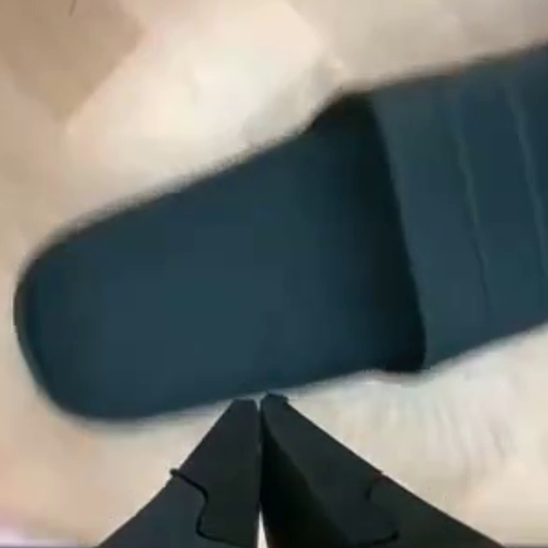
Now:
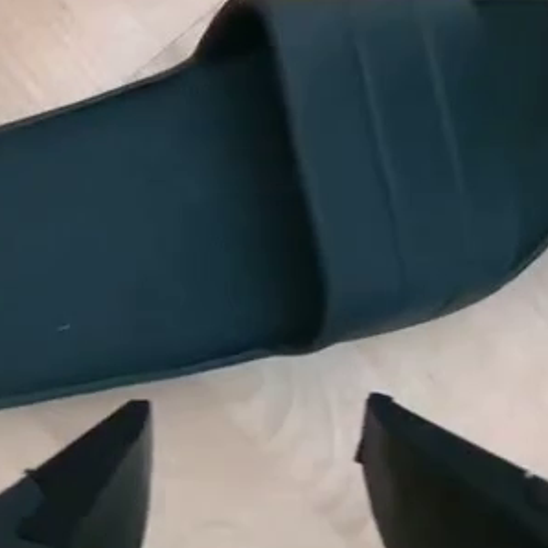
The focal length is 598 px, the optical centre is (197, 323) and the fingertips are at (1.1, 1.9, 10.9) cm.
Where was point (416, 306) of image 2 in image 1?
[505, 333]
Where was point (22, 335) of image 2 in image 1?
[168, 358]
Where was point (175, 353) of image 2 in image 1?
[294, 372]
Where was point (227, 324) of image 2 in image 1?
[337, 347]
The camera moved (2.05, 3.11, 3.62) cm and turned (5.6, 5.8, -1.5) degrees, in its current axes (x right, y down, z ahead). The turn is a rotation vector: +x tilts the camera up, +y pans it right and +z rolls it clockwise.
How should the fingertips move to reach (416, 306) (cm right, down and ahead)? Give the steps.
Match in image 1: (505, 333)
Lens distortion: small
Without the rotation = (505, 333) rotated by (-5.6, -5.8, 1.5) degrees = (433, 397)
Disparity in y = 397 − 306 = 91 px
Pixels from centre = 397 − 323 = 74 px
Depth = (focal length × move down − pixels from centre × move ahead) / disparity = (598 × 3.11 − 74 × 3.62) / 91 = (1859.78 − 267.88) / 91 = 1591.9 / 91 = 17.5 cm
Right of the camera = (x − centre x) × depth / focal length = (416 − 197) × 17.5 / 598 = 6.4 cm
Down from the camera = (y − centre y) × depth / focal length = (306 − 323) × 17.5 / 598 = -0.5 cm
Offset = (right, down, depth) − fingertips = (6.4, -0.5, 17.5) − (1.1, 1.9, 10.9) = (5.3, -2.4, 6.6) cm
If I closed now, would that point be between the fingertips? no
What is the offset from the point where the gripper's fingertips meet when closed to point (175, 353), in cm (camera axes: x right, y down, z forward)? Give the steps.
Match in image 1: (294, 372)
Lens distortion: small
Without the rotation = (294, 372) rotated by (-5.6, -5.8, 1.5) degrees = (231, 432)
Disparity in y = 432 − 353 = 79 px
Pixels from centre = 432 − 323 = 109 px
Depth = (focal length × move down − pixels from centre × move ahead) / disparity = (598 × 3.11 − 109 × 3.62) / 79 = (1859.78 − 394.58) / 79 = 1465.2 / 79 = 18.5 cm
Right of the camera = (x − centre x) × depth / focal length = (175 − 197) × 18.5 / 598 = -0.7 cm
Down from the camera = (y − centre y) × depth / focal length = (353 − 323) × 18.5 / 598 = 0.9 cm
Offset = (right, down, depth) − fingertips = (-0.7, 0.9, 18.5) − (1.1, 1.9, 10.9) = (-1.8, -1.0, 7.6) cm
If I closed now, would that point be between the fingertips? no
